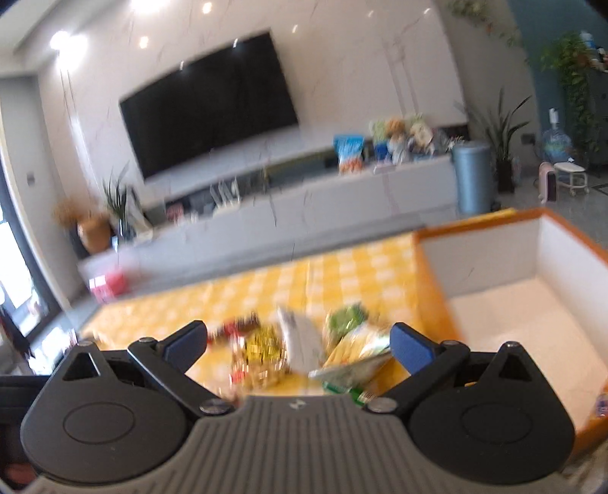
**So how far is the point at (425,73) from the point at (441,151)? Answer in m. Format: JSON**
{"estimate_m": 0.56}

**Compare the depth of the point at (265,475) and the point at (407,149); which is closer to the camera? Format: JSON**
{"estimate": "point at (265,475)"}

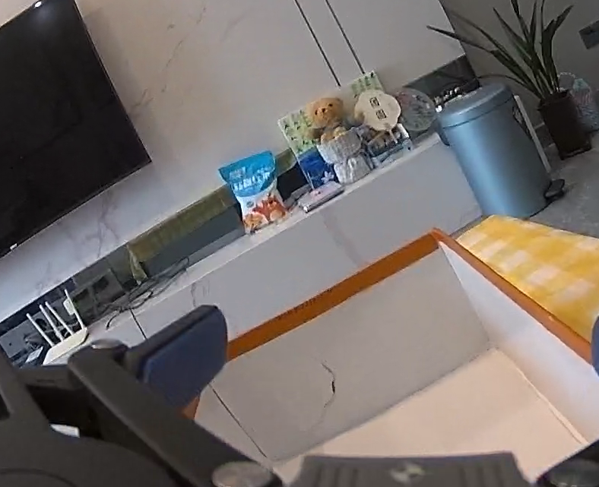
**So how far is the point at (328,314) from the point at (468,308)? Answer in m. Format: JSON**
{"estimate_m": 0.11}

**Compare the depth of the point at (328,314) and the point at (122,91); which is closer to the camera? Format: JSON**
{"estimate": "point at (328,314)"}

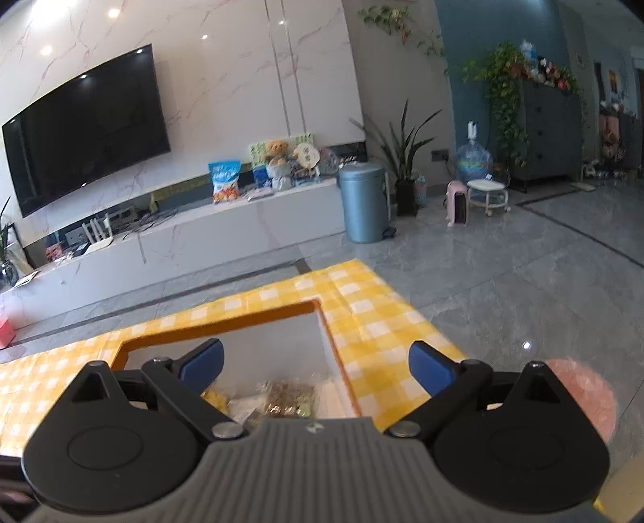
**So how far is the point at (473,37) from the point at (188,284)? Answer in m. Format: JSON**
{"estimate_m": 2.67}

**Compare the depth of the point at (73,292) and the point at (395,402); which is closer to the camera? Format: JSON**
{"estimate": "point at (395,402)"}

